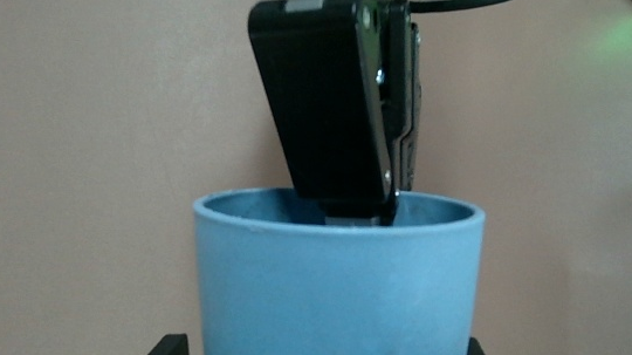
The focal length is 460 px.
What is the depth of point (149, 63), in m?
0.425
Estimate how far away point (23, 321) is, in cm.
36.0
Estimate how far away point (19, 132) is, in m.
0.384
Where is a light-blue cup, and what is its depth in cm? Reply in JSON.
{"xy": [337, 327], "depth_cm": 10.7}
